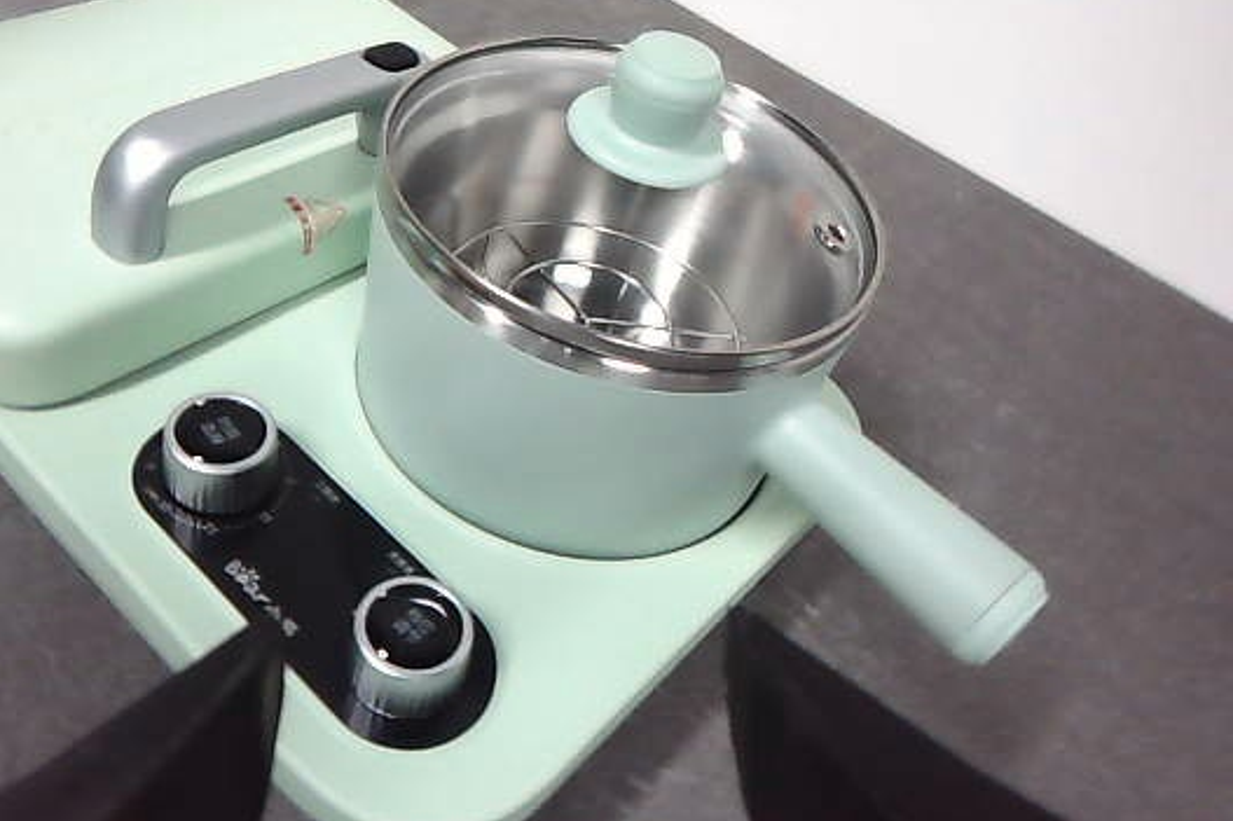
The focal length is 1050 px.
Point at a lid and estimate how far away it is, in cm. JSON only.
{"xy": [616, 209], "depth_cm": 35.0}
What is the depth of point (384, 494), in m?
0.337
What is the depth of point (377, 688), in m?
0.279
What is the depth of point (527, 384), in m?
0.285
